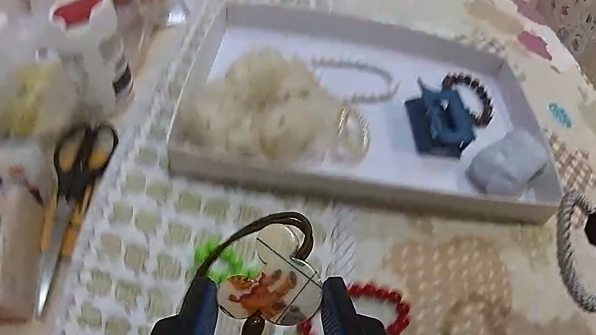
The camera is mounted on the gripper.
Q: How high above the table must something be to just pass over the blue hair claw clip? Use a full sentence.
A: Measured up from the table, the highest point of the blue hair claw clip is at 0.033m.
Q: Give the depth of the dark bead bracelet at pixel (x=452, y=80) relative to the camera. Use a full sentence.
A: The estimated depth of the dark bead bracelet at pixel (x=452, y=80) from the camera is 0.348m.
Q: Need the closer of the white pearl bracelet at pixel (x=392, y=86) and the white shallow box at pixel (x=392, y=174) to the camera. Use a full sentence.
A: Between the white pearl bracelet at pixel (x=392, y=86) and the white shallow box at pixel (x=392, y=174), the one closer to the camera is the white shallow box.
